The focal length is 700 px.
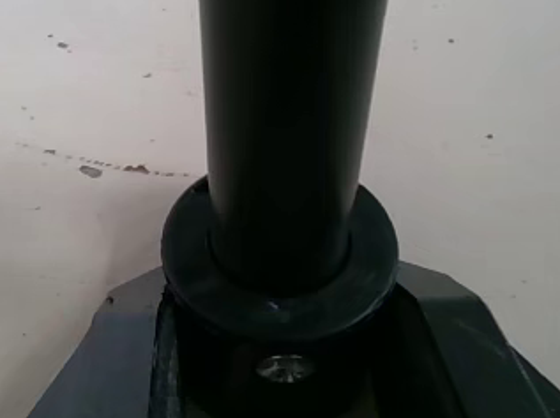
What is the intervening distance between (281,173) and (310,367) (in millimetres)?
24

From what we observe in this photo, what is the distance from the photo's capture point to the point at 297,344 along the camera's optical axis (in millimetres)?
75

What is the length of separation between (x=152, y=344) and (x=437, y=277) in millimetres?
34

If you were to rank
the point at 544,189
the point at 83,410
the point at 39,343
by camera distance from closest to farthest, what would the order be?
1. the point at 83,410
2. the point at 39,343
3. the point at 544,189

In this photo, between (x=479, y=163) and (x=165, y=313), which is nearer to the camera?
(x=165, y=313)

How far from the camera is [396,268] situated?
0.268ft

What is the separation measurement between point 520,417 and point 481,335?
0.010m

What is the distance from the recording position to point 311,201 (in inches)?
2.79

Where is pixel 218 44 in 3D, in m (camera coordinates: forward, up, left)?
(0.062, 0.015, 0.006)

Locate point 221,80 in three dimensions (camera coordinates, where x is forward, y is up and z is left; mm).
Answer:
(64, 12, 5)

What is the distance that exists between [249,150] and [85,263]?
0.049 metres

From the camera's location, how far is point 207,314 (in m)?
0.076

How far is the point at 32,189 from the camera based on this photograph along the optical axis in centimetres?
11.4

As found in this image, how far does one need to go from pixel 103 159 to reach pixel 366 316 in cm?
6.1

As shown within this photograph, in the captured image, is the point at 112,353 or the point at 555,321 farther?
the point at 555,321

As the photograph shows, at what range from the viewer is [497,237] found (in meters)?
0.115

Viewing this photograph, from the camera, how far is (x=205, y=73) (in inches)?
2.65

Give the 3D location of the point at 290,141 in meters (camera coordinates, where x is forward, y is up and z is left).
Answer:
(0.066, 0.006, -0.001)

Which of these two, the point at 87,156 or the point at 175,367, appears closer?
the point at 175,367

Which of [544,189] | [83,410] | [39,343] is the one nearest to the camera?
[83,410]

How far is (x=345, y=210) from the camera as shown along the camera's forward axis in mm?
76

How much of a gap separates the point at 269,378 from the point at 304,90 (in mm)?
34

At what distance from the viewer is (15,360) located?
9.4 cm
